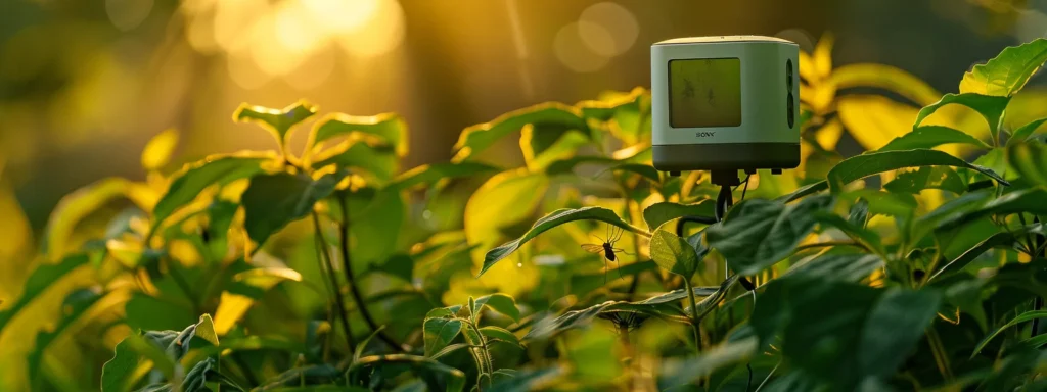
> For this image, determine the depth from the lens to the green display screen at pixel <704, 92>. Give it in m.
0.867 meters.
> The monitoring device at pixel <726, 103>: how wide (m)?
0.077 meters.
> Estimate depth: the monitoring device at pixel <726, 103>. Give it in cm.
87.0 centimeters.
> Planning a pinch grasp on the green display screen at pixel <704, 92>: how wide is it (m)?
0.039 meters.
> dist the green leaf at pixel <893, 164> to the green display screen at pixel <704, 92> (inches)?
6.9 inches.
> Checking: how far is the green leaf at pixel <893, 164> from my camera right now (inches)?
28.0 inches.
